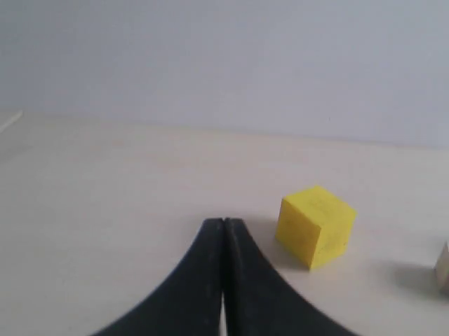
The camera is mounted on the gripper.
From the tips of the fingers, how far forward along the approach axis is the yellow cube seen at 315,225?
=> 21.6cm forward.
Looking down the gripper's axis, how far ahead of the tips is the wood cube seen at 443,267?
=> Approximately 21.0cm.
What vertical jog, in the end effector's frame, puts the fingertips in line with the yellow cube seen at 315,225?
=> It's 12.9cm down.
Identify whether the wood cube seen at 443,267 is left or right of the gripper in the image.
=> Should be right.
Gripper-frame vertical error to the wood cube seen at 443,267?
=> Go 17.9cm down.
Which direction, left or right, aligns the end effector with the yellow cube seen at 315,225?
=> Right, judging by the image.
